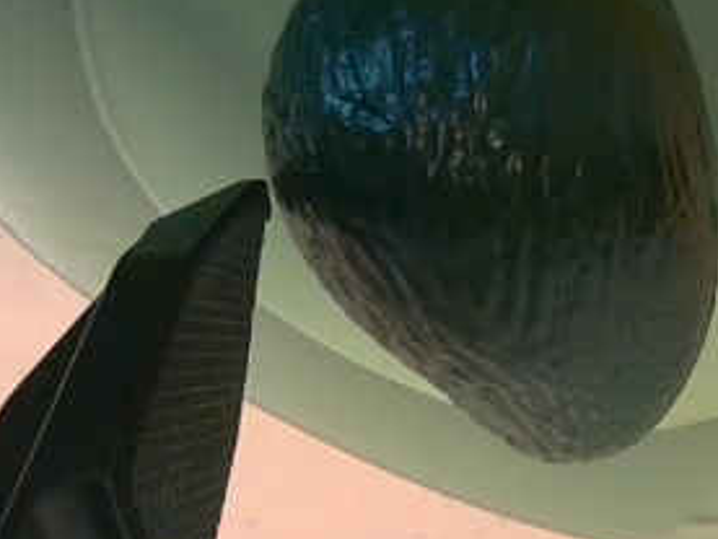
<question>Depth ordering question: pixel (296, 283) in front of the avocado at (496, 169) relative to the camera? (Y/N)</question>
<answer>N</answer>
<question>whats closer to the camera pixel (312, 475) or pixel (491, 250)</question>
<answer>Pixel (491, 250) is in front.</answer>
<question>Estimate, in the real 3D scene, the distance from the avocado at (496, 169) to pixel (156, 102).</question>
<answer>~0.074 metres</answer>
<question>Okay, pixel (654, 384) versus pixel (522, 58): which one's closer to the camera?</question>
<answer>Pixel (522, 58), it seems.</answer>
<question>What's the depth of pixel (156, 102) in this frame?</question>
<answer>It's 0.170 metres away.</answer>
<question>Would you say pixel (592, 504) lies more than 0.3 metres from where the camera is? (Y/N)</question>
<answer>N</answer>
